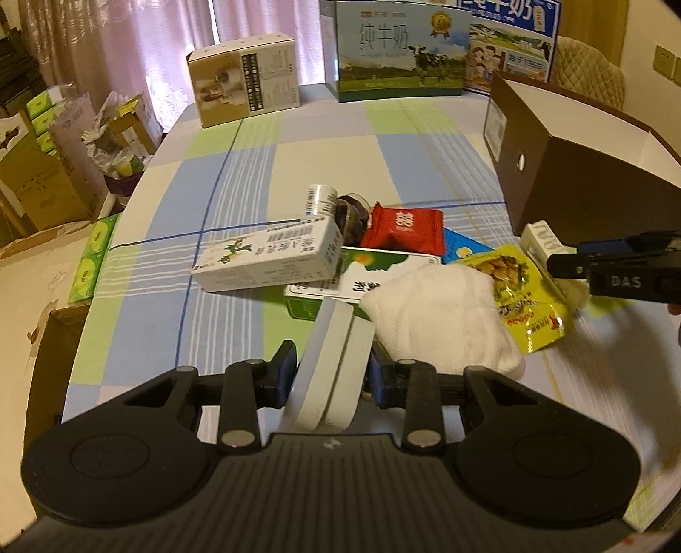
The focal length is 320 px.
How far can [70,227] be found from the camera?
0.802 m

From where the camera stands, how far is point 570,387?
0.615ft

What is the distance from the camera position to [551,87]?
0.343m

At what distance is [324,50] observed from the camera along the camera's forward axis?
52.6cm

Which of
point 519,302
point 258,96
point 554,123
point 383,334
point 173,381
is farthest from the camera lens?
point 258,96

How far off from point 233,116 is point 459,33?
46.0cm

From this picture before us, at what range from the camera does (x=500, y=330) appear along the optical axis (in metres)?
0.165

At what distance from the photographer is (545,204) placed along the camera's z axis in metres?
0.258

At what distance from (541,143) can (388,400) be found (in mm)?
265

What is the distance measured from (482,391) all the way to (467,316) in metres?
0.101

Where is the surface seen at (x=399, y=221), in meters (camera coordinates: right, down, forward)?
(0.055, -0.040, 0.254)

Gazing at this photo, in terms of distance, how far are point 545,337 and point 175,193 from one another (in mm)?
438

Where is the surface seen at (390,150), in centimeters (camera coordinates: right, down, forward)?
(8.0, -16.5, 41.2)

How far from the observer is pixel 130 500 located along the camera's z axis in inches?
1.40

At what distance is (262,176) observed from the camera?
15.04 inches

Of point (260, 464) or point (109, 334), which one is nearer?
point (260, 464)

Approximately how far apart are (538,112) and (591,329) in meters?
0.357

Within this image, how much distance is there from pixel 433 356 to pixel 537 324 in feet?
0.397

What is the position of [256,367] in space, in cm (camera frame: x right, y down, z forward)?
(-2.6, 3.3, 10.4)

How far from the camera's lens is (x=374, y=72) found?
0.497m

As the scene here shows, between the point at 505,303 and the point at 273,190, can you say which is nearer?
the point at 505,303

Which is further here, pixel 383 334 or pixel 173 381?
pixel 383 334

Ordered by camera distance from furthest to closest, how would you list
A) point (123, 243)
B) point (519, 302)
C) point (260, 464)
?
point (123, 243)
point (519, 302)
point (260, 464)
